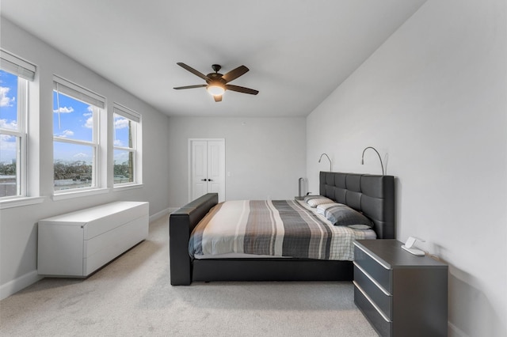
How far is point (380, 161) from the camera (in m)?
2.49
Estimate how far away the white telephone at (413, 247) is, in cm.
162.1
